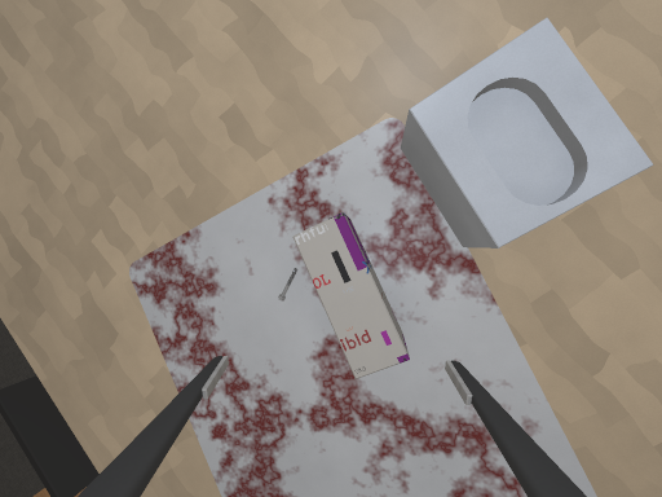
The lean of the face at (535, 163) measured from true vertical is 90°.
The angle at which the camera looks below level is 80°.
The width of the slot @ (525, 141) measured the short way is 35 millimetres.
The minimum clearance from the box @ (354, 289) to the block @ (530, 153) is 55 millimetres.
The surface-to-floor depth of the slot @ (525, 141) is 8 millimetres.
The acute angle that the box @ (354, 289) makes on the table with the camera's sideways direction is 65°.
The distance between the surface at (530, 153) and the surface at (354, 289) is 111 millimetres.
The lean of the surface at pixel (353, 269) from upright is 90°.
